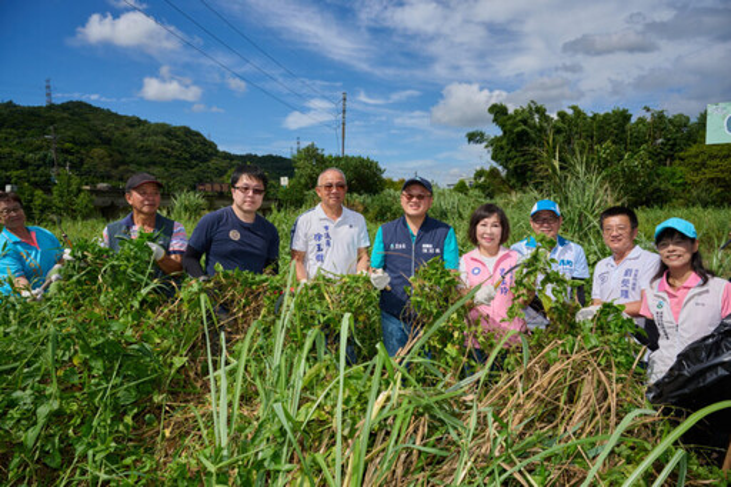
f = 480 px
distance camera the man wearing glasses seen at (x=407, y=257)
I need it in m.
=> Approx. 2.81 m
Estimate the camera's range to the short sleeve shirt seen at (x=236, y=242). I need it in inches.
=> Approx. 107 in
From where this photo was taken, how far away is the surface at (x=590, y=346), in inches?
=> Approx. 63 in
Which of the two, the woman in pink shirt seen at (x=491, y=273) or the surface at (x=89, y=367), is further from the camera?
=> The woman in pink shirt seen at (x=491, y=273)
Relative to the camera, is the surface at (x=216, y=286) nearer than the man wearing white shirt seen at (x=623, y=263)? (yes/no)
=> Yes
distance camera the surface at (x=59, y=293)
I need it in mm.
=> Approx. 1825 mm
